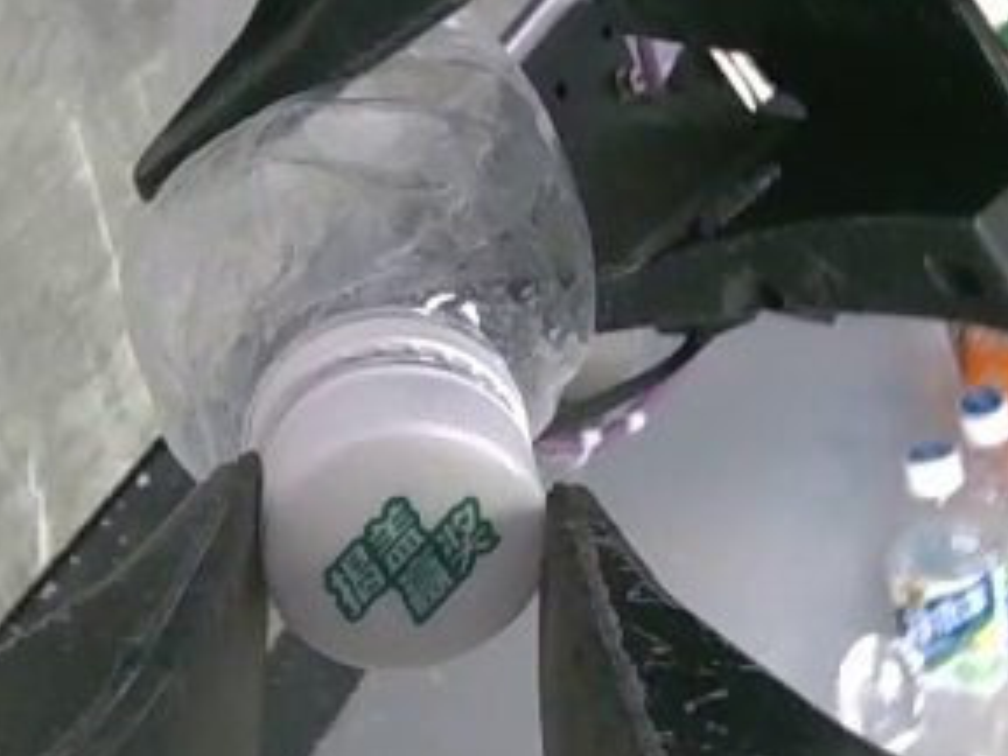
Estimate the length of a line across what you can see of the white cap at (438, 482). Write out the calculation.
Physical size ≈ 2.7 cm
Opposite edges: (265, 507), (536, 469)
Size in the image = sqrt((536 - 265)^2 + (507 - 469)^2) = 274 px
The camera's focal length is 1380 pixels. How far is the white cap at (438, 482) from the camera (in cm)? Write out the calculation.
Depth = focal length * physical size / size in the image = 1380 * 2.7 / 274 = 13.6 cm
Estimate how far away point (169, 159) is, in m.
0.206
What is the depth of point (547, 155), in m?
0.188
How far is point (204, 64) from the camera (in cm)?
41.0
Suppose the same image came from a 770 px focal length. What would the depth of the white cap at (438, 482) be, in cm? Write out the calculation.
Depth = focal length * physical size / size in the image = 770 * 2.7 / 274 = 7.6 cm
